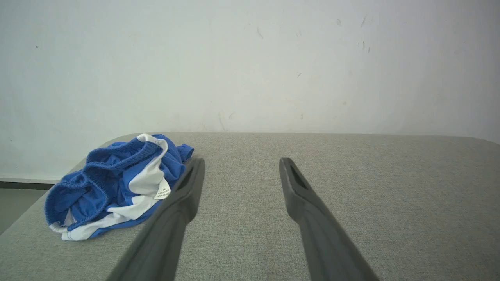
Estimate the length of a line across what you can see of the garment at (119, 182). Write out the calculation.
Real size ~ 10.9 cm
Opposite edges: (107, 147), (133, 224)
Size in pixels = sqrt((133 - 107)**2 + (224 - 147)**2) = 81 px
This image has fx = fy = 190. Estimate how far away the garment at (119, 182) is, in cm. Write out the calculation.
Depth = focal length * real size / size in pixels = 190 * 10.9 / 81 = 25.6 cm
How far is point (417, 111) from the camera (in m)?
0.60
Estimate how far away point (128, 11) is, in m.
0.48
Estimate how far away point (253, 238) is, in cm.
23.1
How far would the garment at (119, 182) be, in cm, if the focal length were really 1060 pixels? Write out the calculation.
Depth = focal length * real size / size in pixels = 1060 * 10.9 / 81 = 142.6 cm
